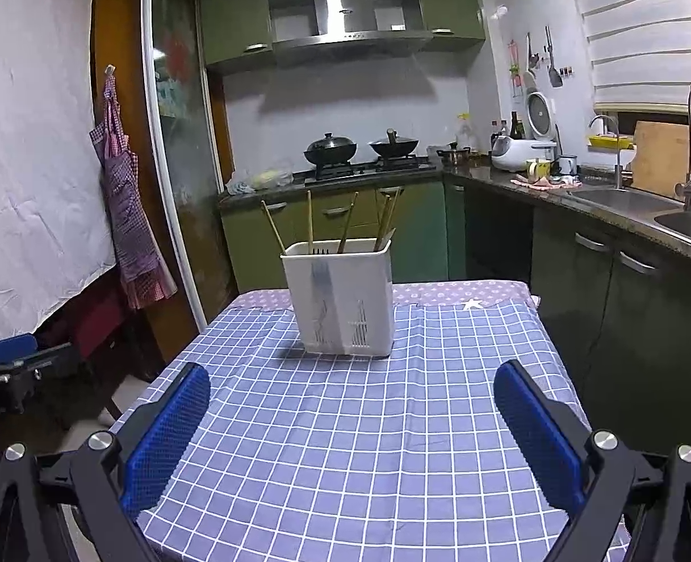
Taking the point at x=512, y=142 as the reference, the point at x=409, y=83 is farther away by 0.70 m.
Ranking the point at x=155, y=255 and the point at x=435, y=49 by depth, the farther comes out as the point at x=435, y=49.
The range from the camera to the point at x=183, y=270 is 1.34 m.
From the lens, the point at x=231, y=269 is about 2.02 m away.
